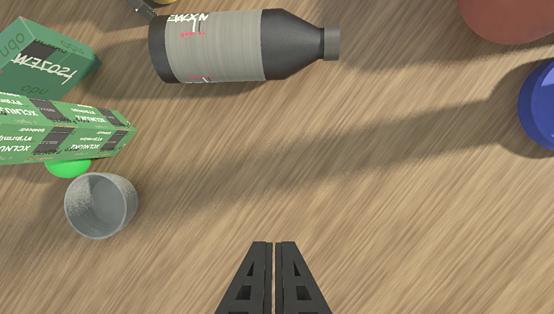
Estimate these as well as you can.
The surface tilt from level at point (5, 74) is 90°.
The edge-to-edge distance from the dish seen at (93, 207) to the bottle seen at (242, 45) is 11 centimeters.
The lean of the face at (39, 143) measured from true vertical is 0°.
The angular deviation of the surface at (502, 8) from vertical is 1°.
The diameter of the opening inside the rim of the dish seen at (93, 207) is 6 centimeters.
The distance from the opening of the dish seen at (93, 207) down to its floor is 3 centimeters.
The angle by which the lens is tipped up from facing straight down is 7°.
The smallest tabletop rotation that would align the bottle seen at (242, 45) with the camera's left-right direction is 1°.
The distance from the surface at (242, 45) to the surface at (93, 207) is 24 centimeters.
